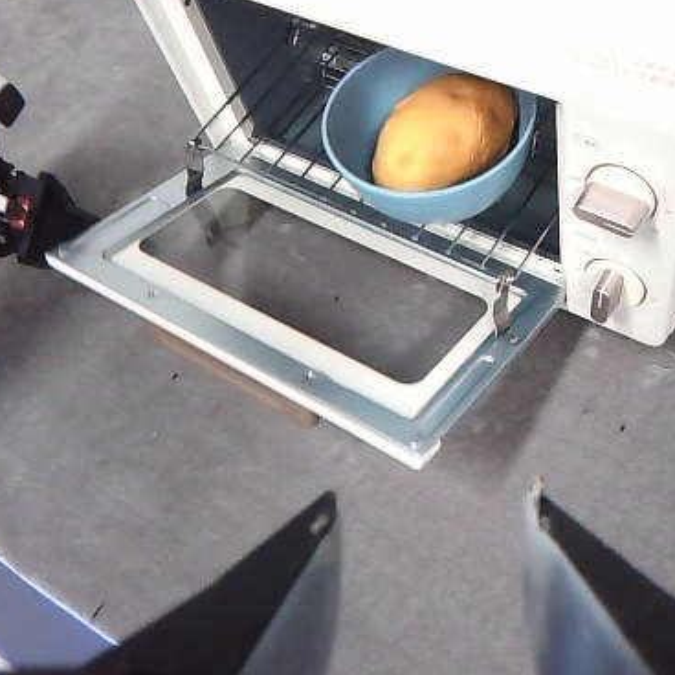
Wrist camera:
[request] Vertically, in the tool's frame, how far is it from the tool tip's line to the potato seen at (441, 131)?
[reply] Up by 2.2 centimetres
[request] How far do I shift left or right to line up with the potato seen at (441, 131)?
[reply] Right by 0.5 centimetres
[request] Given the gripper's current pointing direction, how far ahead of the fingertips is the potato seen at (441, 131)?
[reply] 34.7 centimetres
